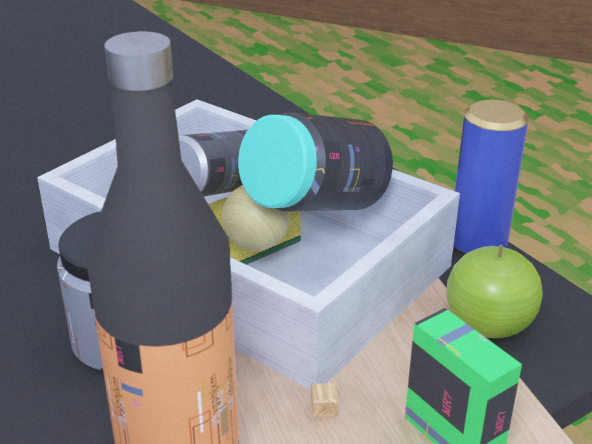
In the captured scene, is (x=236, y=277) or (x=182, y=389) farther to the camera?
(x=236, y=277)

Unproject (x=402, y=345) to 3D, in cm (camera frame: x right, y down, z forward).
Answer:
(8.4, 9.7, 67.8)

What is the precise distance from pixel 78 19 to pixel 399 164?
165.0 centimetres

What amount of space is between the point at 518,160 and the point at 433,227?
0.097 meters

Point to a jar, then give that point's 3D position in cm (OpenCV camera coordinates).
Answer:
(314, 163), at (1.4, -4.4, 64.8)

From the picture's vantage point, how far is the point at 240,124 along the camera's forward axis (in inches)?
33.02

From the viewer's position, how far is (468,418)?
0.550 metres

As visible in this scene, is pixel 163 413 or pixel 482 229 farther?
pixel 482 229

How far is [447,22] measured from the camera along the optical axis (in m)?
3.657

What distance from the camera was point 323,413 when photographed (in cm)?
61.1

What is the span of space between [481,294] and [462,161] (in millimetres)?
140

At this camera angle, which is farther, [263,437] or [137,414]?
[263,437]

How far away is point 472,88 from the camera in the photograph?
3.296 metres

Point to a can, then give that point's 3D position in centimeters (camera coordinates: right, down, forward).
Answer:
(488, 173), at (16.1, -4.1, 72.7)

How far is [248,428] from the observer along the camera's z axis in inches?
23.84

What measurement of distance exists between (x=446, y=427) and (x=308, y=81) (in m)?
2.852

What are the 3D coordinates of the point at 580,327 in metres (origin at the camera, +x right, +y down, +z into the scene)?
(0.229, 0.085, 0.698)

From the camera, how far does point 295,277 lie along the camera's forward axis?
29.46 inches

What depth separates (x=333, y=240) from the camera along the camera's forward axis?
2.612ft
